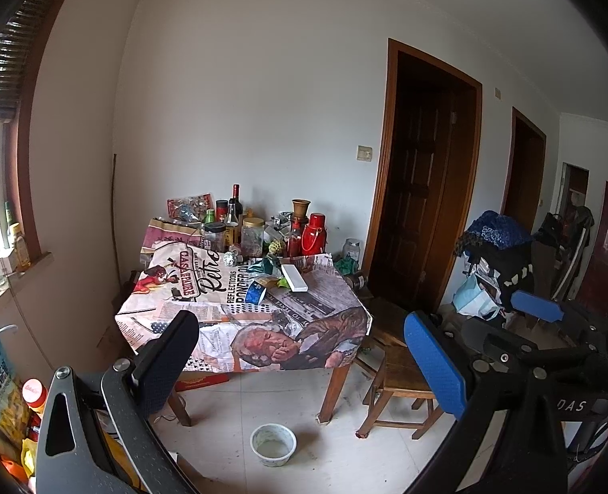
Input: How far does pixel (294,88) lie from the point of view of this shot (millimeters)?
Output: 1086 mm
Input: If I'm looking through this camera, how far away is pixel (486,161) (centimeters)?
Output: 145.8 cm
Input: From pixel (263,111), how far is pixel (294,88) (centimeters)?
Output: 20.7 cm
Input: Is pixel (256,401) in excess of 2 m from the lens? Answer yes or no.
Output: no
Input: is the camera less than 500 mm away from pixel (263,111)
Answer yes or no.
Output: no
